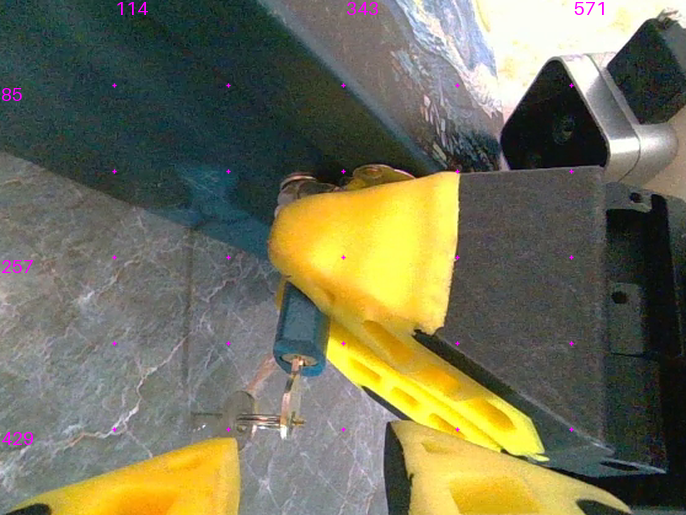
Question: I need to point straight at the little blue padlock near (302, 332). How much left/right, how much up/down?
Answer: Left: 0.2 cm / up: 1.7 cm.

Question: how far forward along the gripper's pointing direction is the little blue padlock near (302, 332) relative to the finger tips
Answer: 1.4 cm.

